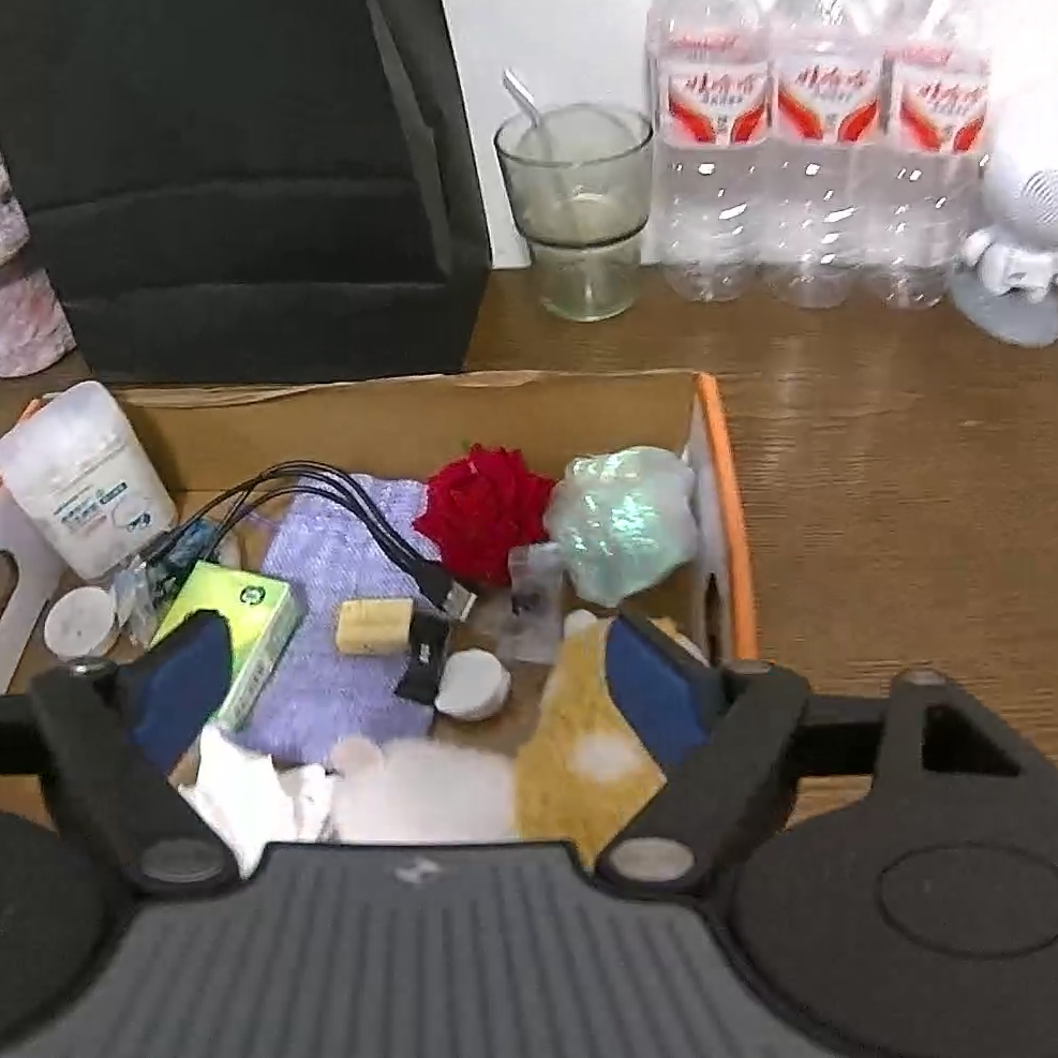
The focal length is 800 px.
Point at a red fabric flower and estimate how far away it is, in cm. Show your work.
Pixel: (486, 504)
Endpoints: (443, 563), (524, 463)
Apparent size = √((524 − 443)² + (563 − 463)²) = 129 px
True size ≈ 5.4 cm
Depth = focal length × true size / apparent size = 800 × 5.4 / 129 = 33.5 cm
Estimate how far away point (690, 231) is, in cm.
42.4
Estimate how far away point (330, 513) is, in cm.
36.4
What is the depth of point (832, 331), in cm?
41.0
